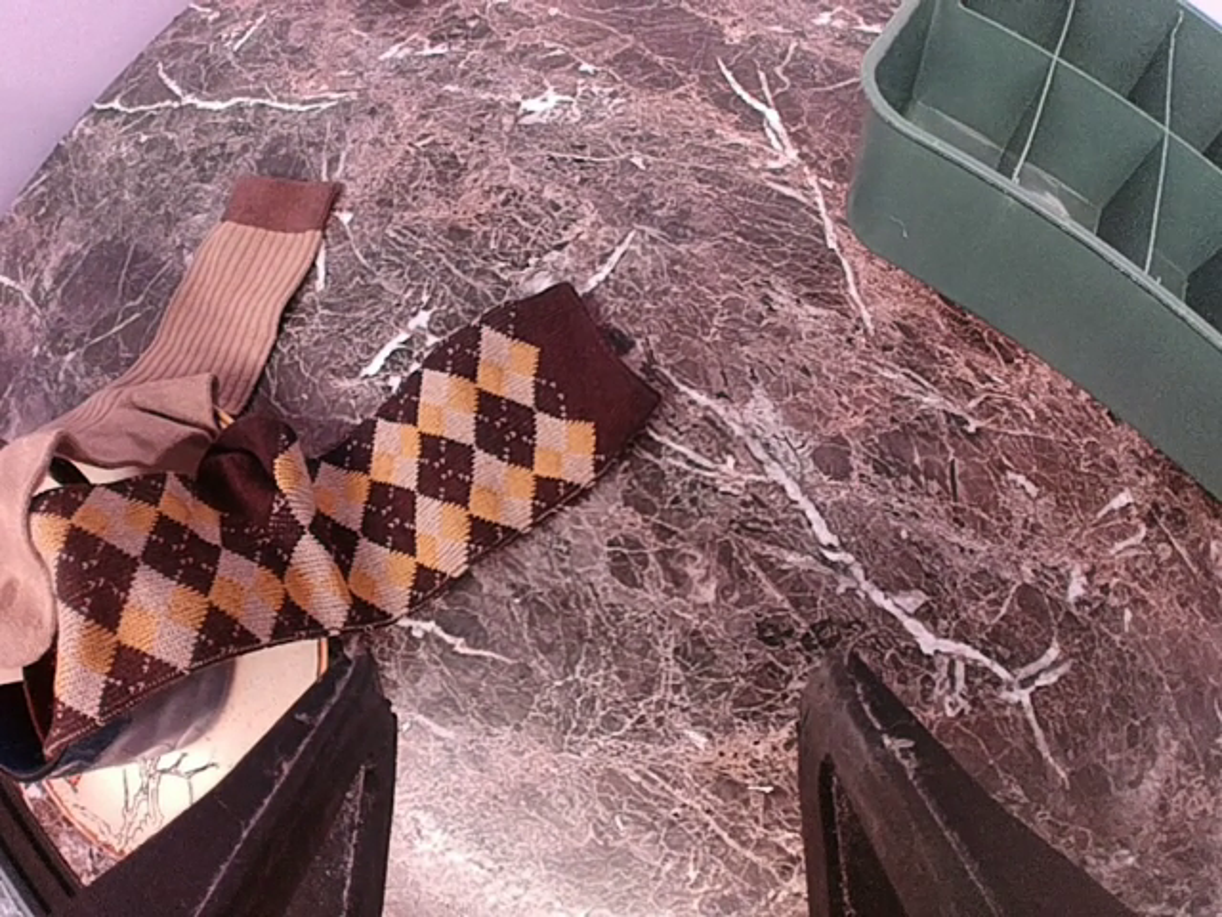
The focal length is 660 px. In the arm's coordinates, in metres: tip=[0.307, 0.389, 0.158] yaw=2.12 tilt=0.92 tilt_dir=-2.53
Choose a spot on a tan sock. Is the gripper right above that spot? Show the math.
Tan sock: at (149, 421)
Spot straight below the gripper: (635, 675)
Gap right in the picture ≈ -0.189 m
Gap up in the picture ≈ 0.085 m
Picture right, in the arm's axes = (cos(yaw), sin(yaw)) = (cos(2.12), sin(2.12)) = (-0.522, 0.853)
Picture up, in the arm's axes = (-sin(yaw), cos(yaw)) = (-0.853, -0.522)
Move = gap right × picture right + gap up × picture up = -0.189 × (-0.522, 0.853) + 0.085 × (-0.853, -0.522) = (0.026, -0.206) m
Target = tip + move = (0.307, 0.389) + (0.026, -0.206) = (0.333, 0.183) m
Distance to move = √(0.026² + (-0.206)²) = 0.208 m
Lined up (within 0.02 m)? 0.208 ≥ 0.02, so no
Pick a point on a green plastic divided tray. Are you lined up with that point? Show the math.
Green plastic divided tray: at (1037, 234)
Spot straight below the gripper: (635, 675)
Gap right in the picture ≈ 0.136 m
Gap up in the picture ≈ 0.126 m
Picture right, in the arm's axes = (cos(yaw), sin(yaw)) = (cos(2.12), sin(2.12)) = (-0.522, 0.853)
Picture up, in the arm's axes = (-sin(yaw), cos(yaw)) = (-0.853, -0.522)
Move = gap right × picture right + gap up × picture up = 0.136 × (-0.522, 0.853) + 0.126 × (-0.853, -0.522) = (-0.178, 0.050) m
Target = tip + move = (0.307, 0.389) + (-0.178, 0.050) = (0.129, 0.439) m
Distance to move = √((-0.178)² + 0.050²) = 0.185 m
Lined up (within 0.02 m)? 0.185 ≥ 0.02, so no
